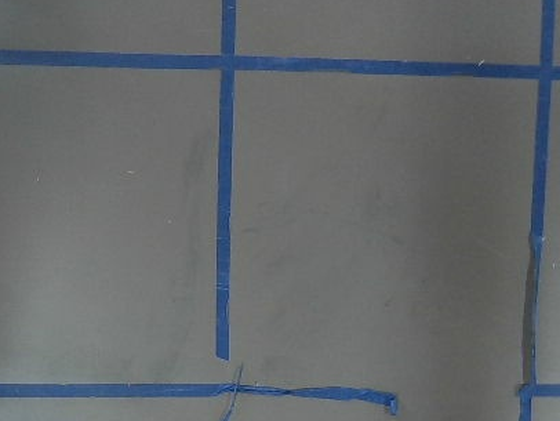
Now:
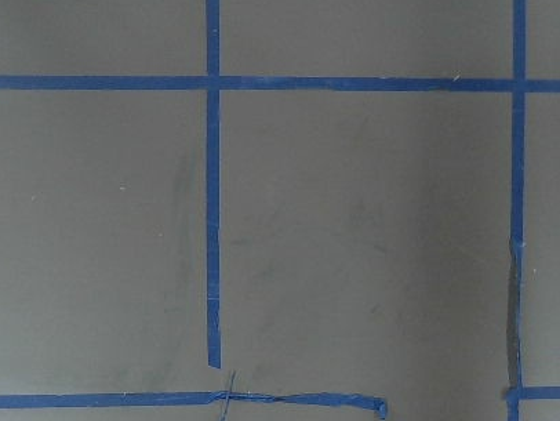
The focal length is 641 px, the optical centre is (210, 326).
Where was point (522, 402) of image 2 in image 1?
[534, 399]
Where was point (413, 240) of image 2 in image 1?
[430, 232]
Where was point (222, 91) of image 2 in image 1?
[237, 72]
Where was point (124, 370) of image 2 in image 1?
[130, 360]
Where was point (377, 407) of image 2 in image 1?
[387, 403]
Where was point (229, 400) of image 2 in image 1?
[237, 393]
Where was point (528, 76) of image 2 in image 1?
[556, 63]
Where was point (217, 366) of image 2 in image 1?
[225, 357]
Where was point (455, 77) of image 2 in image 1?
[480, 63]
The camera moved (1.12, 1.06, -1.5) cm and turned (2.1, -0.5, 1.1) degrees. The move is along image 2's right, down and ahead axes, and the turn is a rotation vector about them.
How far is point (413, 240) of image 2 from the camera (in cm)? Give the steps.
Same point in image 1: (430, 232)
Lens distortion: small
Corrected for the turn = (430, 232) rotated by (-2.1, 0.5, -1.1) degrees = (434, 251)
Parallax in x = 434 - 413 = 21 px
Pixels from centre = 434 - 210 = 224 px
Depth = (focal length × move right - pixels from centre × move ahead) / parallax = (641 × 1.12 - 224 × (-1.5)) / 21 = (717.92 - (-336)) / 21 = 1053.92 / 21 = 50.2 cm
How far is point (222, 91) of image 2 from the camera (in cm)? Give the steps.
Same point in image 1: (237, 72)
Lens distortion: small
Corrected for the turn = (237, 72) rotated by (-2.1, 0.5, -1.1) degrees = (238, 98)
Parallax in x = 238 - 222 = 16 px
Pixels from centre = 238 - 210 = 28 px
Depth = (focal length × move right - pixels from centre × move ahead) / parallax = (641 × 1.12 - 28 × (-1.5)) / 16 = (717.92 - (-42)) / 16 = 759.92 / 16 = 47.5 cm
